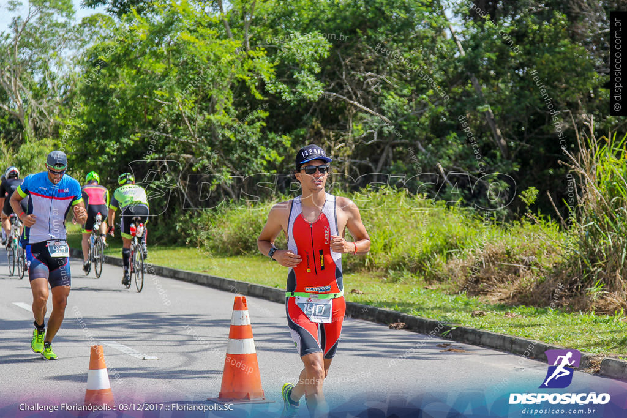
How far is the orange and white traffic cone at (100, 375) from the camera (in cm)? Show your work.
Opposite edges: (100, 345), (99, 405)
True span ≈ 39.7 cm
Span in pixels = √((100 - 99)² + (405 - 345)²) = 60 px
Focal length ≈ 1450 px
Distance = focal length · true span / span in pixels = 1450 · 39.7 / 60 = 959.4 cm
